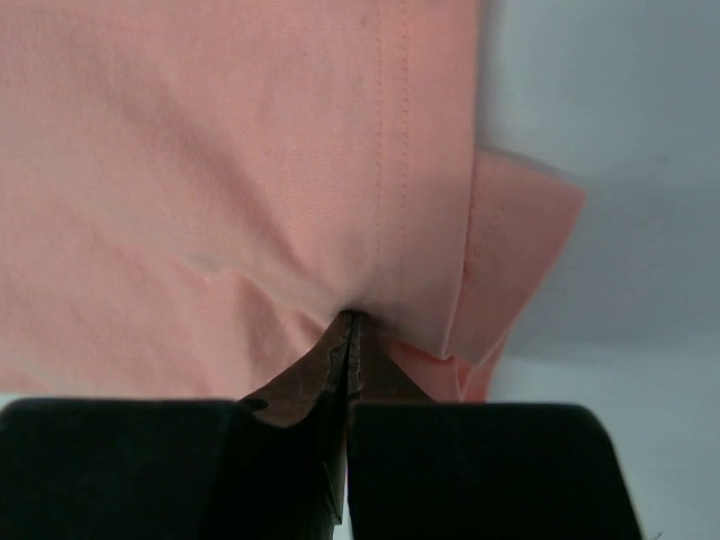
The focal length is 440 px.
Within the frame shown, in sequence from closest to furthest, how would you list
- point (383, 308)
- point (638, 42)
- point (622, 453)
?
point (638, 42), point (383, 308), point (622, 453)

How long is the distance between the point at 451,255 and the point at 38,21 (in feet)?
0.430

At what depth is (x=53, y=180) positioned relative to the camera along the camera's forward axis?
139 mm

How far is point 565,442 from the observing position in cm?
3.2

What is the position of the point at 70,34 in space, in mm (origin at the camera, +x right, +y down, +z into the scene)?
(-82, -64, 120)

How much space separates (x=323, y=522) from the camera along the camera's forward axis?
0.076m

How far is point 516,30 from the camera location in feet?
0.356

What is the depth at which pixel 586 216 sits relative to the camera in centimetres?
12.6

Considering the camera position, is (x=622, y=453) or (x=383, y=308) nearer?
(x=383, y=308)

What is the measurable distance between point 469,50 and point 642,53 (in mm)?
43

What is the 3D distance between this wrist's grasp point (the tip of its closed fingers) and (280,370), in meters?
0.033

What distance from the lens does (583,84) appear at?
0.112 meters

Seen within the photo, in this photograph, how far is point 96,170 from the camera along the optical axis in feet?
0.442

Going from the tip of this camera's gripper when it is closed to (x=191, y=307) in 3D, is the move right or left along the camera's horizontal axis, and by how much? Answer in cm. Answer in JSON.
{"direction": "left", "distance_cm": 5.6}

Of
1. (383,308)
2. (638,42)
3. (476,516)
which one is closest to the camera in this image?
(476,516)

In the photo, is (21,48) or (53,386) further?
(53,386)

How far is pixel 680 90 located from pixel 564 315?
0.069 m

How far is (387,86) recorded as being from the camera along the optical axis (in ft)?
0.375

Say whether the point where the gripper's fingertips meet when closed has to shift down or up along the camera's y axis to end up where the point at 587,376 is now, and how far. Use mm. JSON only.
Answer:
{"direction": "down", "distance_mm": 18}

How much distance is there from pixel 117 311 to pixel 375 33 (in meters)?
0.126

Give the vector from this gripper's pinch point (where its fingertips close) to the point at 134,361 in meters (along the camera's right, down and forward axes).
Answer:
(-0.083, 0.017, 0.015)

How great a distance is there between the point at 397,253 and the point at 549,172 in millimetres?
48

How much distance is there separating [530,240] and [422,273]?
0.107 feet

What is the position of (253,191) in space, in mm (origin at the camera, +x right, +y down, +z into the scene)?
(-34, -22, 130)

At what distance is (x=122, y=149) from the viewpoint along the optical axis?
5.16 inches

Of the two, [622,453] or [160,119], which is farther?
[622,453]

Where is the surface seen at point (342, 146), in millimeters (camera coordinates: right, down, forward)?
(-7, -33, 122)
